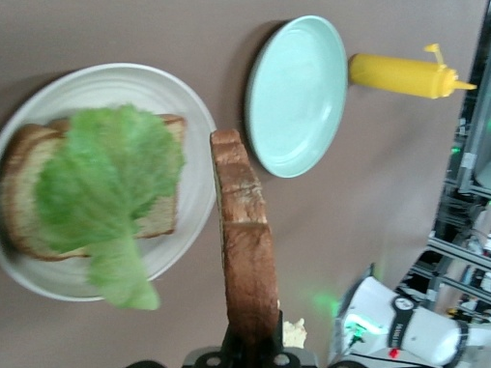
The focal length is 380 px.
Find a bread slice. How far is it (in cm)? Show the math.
Pixel: (251, 292)
Edges: (223, 239), (271, 234)
Size in pixels = sqrt((271 - 223)**2 + (239 - 234)**2) = 48 px
True size ~ 1.7 cm
Distance = focal length * true size / size in pixels = 380 * 1.7 / 48 = 13.5 cm
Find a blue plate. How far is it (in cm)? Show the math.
Pixel: (297, 89)
Edges: (277, 175), (314, 16)
Size in pixels = sqrt((314 - 277)**2 + (175 - 16)**2) = 163 px
True size ~ 19.7 cm
Distance = focal length * true size / size in pixels = 380 * 19.7 / 163 = 45.9 cm
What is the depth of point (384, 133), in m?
0.806
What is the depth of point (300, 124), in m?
0.519
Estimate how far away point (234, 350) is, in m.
0.127
